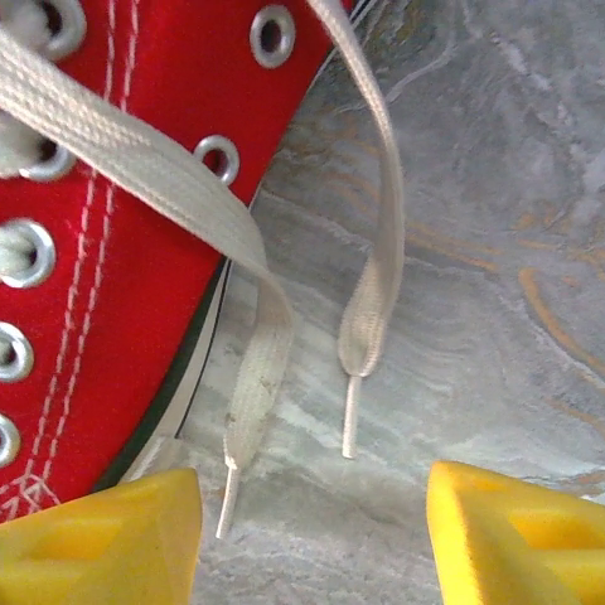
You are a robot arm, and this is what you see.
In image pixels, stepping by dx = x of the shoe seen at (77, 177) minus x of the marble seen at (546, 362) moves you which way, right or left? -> Left
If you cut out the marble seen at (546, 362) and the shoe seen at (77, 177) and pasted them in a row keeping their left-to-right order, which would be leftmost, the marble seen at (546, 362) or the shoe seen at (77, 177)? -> The shoe
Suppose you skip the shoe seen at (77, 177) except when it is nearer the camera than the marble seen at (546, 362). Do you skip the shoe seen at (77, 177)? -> No
